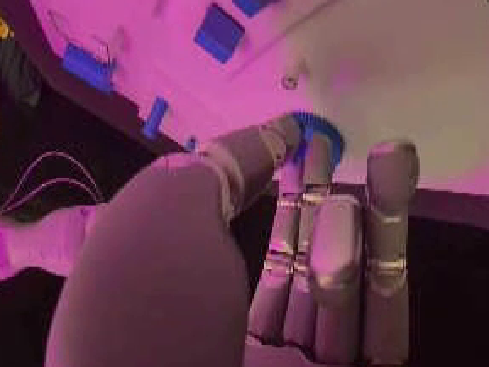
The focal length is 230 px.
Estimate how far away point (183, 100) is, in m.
0.233
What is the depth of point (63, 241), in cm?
34.7
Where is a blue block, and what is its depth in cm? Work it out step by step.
Pixel: (219, 32)
Opposite edges: (203, 22), (236, 47)
Size in the image = √((236 − 203)² + (47 − 22)²) = 41 px
Real size ≈ 2.0 cm
Distance = focal length × real size ÷ size in the image = 230 × 2.0 ÷ 41 = 11.2 cm
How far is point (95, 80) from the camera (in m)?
0.216
